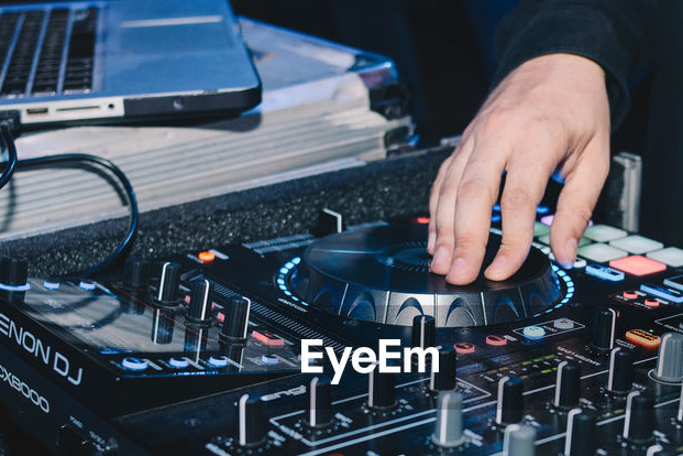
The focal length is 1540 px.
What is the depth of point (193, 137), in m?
1.380
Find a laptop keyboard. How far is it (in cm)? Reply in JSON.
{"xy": [15, 56], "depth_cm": 149.0}
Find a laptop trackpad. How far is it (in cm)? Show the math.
Position in the image: (173, 36)
Opposite edges: (118, 39), (233, 31)
Size in the image = √((233 - 118)² + (39 - 31)²) = 115 px
Physical size ≈ 11.8 cm
Depth = focal length × physical size / size in the image = 1540 × 11.8 / 115 = 158.0 cm
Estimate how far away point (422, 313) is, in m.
1.089
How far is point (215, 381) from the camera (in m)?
0.993
